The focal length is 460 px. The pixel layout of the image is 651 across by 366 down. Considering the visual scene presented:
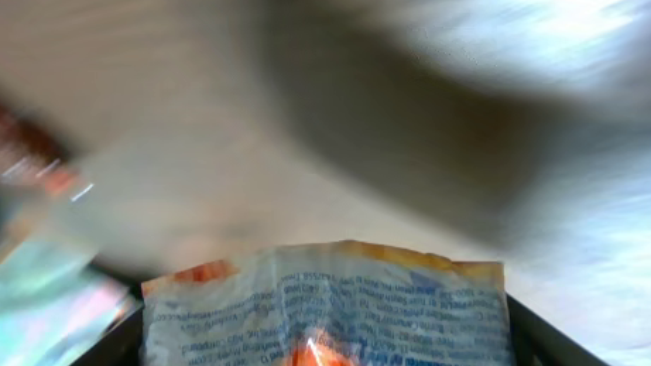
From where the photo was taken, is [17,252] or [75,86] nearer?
[75,86]

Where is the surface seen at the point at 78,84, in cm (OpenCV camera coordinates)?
(-8.2, -3.3, 14.7)

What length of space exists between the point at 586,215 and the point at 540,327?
0.092ft

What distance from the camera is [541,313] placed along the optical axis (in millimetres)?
133

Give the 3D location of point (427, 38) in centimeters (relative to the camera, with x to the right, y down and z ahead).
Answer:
(1.6, -2.3, 7.1)

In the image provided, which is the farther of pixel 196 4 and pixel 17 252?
pixel 17 252

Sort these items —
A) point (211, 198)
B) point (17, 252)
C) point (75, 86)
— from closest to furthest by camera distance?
1. point (75, 86)
2. point (211, 198)
3. point (17, 252)

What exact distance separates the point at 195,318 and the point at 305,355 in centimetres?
1.9

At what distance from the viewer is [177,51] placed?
10.5cm

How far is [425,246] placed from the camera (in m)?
0.130

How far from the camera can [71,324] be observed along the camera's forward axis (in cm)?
93.7

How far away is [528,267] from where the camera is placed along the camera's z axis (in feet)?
0.378

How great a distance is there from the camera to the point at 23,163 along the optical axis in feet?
0.654

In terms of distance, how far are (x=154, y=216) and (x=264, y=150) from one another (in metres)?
0.145

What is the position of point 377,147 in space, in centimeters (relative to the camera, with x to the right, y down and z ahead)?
(1.1, -0.8, 10.1)

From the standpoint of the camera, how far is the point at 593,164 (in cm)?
7.7

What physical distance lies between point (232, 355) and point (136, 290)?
49.9 cm

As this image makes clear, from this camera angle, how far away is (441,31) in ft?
0.225

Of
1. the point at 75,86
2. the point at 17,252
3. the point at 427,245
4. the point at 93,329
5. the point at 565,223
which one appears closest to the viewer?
the point at 565,223

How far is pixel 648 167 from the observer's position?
0.239ft

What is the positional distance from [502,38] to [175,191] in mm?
159

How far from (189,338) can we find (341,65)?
0.054 metres

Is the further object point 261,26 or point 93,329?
point 93,329
